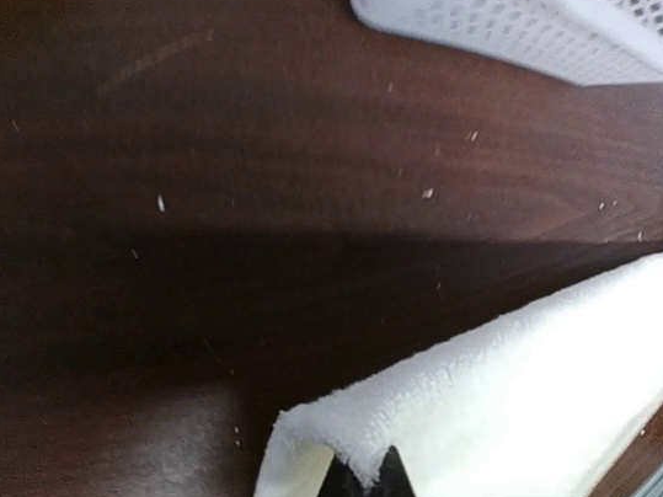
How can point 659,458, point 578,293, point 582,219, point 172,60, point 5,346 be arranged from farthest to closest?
point 659,458 > point 582,219 > point 578,293 > point 172,60 > point 5,346

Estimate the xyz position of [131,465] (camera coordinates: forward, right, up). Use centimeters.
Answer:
(13.7, -8.1, -8.6)

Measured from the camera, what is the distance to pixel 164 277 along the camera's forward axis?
14.9 centimetres

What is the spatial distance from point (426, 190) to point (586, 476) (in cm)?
24.6

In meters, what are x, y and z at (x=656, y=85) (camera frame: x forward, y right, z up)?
(0.323, 0.344, 0.177)

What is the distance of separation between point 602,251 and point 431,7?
21.0 centimetres

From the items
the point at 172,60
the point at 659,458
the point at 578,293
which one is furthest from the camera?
the point at 659,458

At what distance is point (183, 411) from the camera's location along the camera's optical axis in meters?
0.147

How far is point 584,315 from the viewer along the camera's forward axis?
0.221 m

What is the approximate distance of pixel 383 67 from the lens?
0.191 meters

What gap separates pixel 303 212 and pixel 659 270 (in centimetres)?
29.7

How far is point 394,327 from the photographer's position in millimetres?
184

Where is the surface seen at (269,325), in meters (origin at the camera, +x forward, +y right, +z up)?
(0.163, -0.025, -0.031)

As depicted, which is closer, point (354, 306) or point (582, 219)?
point (354, 306)

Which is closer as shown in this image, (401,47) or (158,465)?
(158,465)

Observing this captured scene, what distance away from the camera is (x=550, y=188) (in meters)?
0.232

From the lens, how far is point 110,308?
0.141 metres

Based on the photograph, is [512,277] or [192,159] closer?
[192,159]

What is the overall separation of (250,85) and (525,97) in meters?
0.171

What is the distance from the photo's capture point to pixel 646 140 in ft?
0.974

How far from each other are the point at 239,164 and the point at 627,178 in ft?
0.989

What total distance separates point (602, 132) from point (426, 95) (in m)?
0.172

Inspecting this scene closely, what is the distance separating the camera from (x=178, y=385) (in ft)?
0.485
